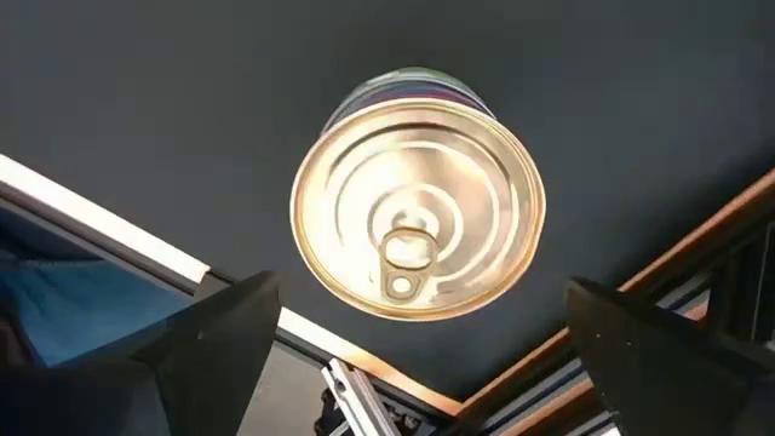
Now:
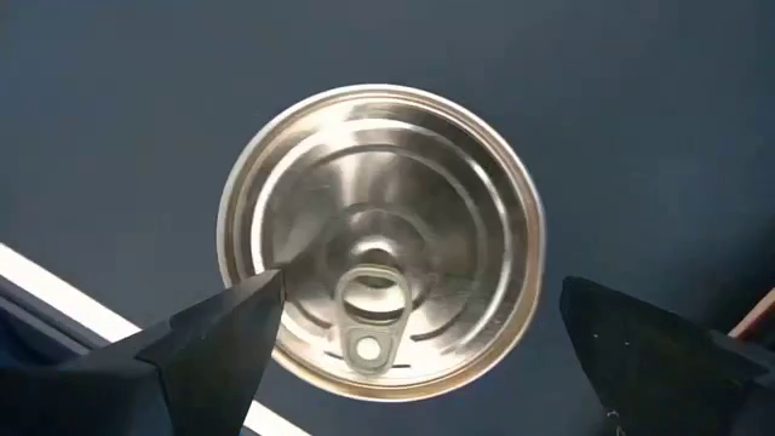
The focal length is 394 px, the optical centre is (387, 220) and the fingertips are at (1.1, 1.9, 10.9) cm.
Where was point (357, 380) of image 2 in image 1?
[390, 305]
